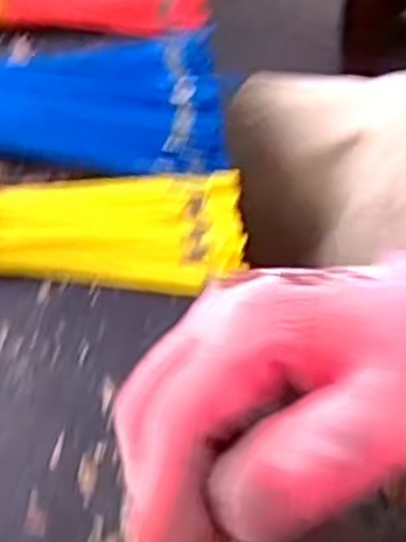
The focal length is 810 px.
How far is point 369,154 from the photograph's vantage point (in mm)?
488

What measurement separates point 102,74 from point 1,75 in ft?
0.214

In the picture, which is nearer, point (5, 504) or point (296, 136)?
point (5, 504)

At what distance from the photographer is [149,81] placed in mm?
485

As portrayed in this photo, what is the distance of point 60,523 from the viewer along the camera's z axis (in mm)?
386

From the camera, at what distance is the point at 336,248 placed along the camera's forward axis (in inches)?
20.19

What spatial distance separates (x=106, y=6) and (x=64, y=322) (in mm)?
230

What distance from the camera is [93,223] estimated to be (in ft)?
1.475

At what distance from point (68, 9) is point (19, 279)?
203 mm

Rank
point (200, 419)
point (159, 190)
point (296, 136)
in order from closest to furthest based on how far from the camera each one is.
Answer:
point (200, 419) < point (159, 190) < point (296, 136)

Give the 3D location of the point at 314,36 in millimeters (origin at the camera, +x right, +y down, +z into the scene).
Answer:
(172, -360, 1237)

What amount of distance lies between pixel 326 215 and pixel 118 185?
138mm

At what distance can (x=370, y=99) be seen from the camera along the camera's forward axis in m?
0.499

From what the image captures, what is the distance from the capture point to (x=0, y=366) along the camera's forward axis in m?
0.426

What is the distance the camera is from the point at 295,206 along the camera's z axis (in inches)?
20.99

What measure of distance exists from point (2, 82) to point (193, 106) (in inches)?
4.81

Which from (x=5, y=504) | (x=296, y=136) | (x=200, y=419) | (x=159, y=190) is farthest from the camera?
(x=296, y=136)

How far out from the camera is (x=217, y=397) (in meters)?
0.224

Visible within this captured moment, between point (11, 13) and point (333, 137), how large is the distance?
238mm

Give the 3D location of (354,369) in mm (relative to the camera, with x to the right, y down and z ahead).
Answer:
(41, 27, 230)

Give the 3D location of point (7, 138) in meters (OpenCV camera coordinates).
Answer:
(-0.117, -0.079, 0.478)

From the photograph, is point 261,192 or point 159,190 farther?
point 261,192

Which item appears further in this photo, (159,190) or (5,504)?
(159,190)
